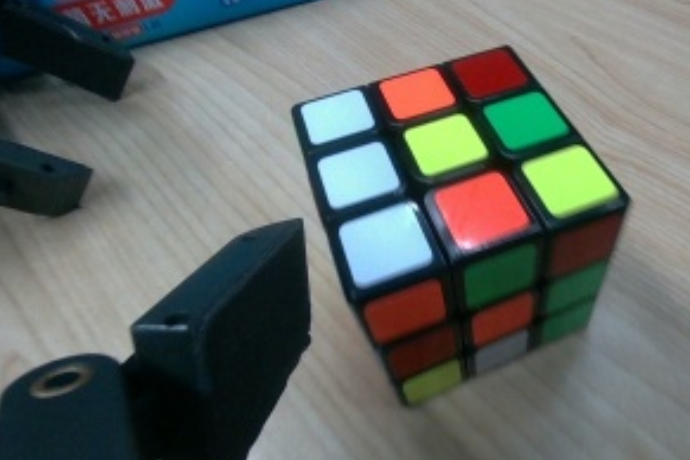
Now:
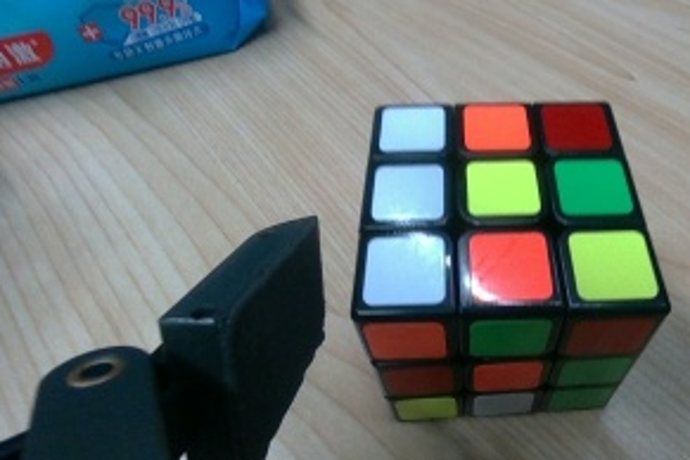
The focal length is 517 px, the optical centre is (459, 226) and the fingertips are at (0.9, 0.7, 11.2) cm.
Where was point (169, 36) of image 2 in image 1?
out of view
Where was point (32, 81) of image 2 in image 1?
[153, 28]
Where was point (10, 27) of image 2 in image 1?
out of view
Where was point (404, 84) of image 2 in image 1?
[484, 18]
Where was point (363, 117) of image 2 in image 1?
[454, 45]
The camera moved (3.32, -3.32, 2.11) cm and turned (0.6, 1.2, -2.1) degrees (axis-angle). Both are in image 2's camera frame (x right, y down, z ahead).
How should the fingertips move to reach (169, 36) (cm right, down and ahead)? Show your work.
Same point in image 1: out of view, so can't triangulate
Estimated depth ≈ 21.2 cm
Right of the camera ≈ -12.0 cm
Down from the camera ≈ -7.9 cm
Offset = (right, down, depth) − fingertips = (-12.0, -7.9, 21.2) − (0.9, 0.7, 11.2) = (-12.9, -8.6, 10.0) cm
Would the fingertips close on that exact spot? no
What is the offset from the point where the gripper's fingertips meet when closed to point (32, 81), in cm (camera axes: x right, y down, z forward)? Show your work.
Same point in image 1: (153, 28)
Lens distortion: small
With the camera's turn undone = (153, 28) rotated by (-0.6, -1.2, 2.1) degrees = (147, 20)
Disparity in x = 147 − 32 = 115 px
Pixels from centre = 147 − 459 = -312 px
Depth = (focal length × move right − pixels from centre × move ahead) / disparity = (517 × 3.32 − (-312) × 2.11) / 115 = (1716.44 − (-658.32)) / 115 = 2374.76 / 115 = 20.7 cm
Right of the camera ≈ -17.3 cm
Down from the camera ≈ -5.9 cm
Offset = (right, down, depth) − fingertips = (-17.3, -5.9, 20.7) − (0.9, 0.7, 11.2) = (-18.2, -6.6, 9.5) cm
Would the fingertips close on that exact spot? no
